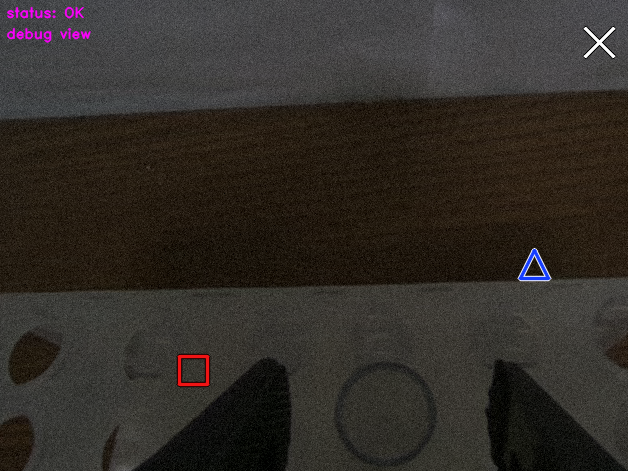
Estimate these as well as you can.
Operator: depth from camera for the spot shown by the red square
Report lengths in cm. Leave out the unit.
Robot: 13.4
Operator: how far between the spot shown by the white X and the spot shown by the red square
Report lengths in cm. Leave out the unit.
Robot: 23.3
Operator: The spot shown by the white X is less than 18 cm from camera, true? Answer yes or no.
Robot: no
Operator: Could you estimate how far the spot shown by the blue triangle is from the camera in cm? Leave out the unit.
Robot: 22.7
